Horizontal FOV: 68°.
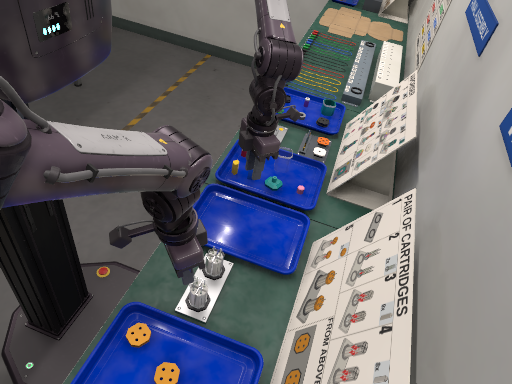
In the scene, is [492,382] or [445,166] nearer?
[492,382]

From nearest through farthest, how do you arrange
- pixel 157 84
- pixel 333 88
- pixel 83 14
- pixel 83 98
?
pixel 83 14 < pixel 333 88 < pixel 83 98 < pixel 157 84

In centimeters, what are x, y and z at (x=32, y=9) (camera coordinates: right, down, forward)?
(-29.4, -24.0, 50.0)

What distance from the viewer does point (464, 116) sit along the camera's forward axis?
0.78 meters

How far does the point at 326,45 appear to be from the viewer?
6.457 feet

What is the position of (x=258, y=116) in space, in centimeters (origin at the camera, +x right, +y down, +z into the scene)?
(0.5, -15.9, 80.1)

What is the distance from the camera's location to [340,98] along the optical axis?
61.85 inches

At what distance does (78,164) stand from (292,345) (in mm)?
581

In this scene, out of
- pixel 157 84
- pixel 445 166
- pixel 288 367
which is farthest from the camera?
pixel 157 84

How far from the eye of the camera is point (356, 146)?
46.65 inches

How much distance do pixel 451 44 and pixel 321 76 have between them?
2.139ft

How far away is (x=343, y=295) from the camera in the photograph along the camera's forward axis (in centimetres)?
71.5

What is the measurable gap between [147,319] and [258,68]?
0.54 metres

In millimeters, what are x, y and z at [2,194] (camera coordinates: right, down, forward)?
(-155, 2, 232)

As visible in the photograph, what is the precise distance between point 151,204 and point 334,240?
1.650ft

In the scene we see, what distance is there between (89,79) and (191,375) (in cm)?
274.7

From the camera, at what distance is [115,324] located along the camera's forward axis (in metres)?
0.73

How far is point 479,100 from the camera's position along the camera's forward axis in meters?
0.72

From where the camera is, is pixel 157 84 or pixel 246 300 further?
pixel 157 84

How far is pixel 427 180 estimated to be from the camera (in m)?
0.88

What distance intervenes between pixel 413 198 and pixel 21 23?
70.9 cm

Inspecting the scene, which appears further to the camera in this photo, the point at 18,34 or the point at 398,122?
the point at 398,122

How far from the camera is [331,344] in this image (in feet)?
2.12
